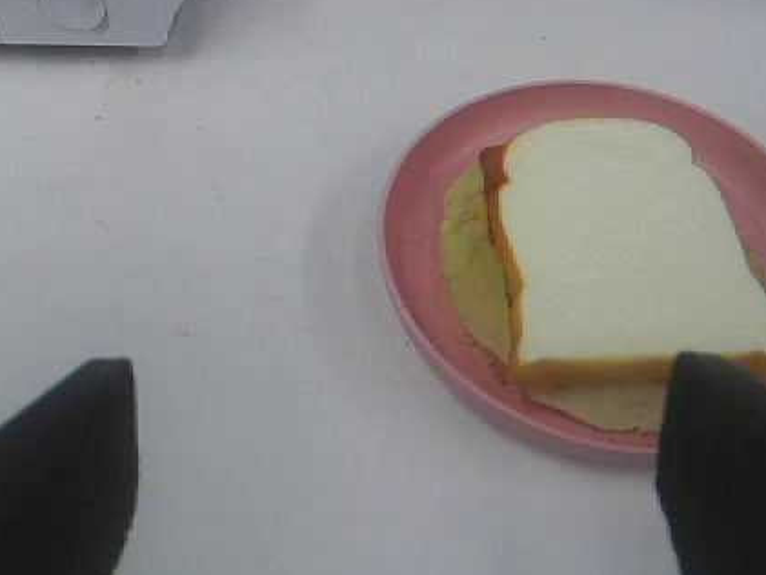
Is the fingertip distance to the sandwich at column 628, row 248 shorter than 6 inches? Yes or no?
no
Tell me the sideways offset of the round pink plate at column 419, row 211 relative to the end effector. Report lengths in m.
0.016 metres right
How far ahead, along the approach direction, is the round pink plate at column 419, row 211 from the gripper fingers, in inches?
12.1 inches
